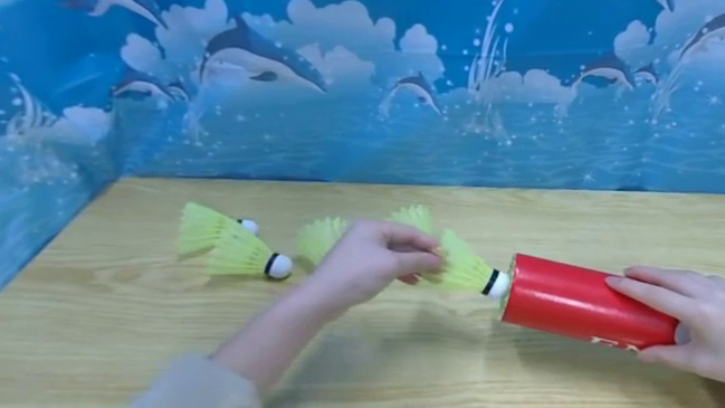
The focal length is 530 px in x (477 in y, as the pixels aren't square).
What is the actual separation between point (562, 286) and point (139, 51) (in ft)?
1.85

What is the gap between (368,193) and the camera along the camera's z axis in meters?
0.71

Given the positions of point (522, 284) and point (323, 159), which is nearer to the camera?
point (522, 284)

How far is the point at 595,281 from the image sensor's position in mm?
418

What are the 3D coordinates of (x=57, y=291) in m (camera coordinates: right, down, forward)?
(-0.301, 0.095, 0.610)

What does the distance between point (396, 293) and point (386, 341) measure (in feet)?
0.22

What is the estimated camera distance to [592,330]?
0.42 meters

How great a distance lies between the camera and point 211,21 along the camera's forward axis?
1.976 ft

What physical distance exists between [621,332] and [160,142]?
0.59 metres

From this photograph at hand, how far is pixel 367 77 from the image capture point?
636 millimetres

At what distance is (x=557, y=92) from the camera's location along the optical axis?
58.8 centimetres

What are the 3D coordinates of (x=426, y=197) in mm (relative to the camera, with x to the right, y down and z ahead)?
(85, -9, 705)

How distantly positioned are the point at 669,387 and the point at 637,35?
0.40 meters

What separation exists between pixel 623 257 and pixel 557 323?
0.20 metres

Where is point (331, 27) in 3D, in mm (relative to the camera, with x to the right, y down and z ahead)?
(-34, -215, 581)

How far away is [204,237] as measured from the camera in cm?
60.0

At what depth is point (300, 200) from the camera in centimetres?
71.6

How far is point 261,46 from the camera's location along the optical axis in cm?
59.2

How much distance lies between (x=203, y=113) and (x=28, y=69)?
169mm
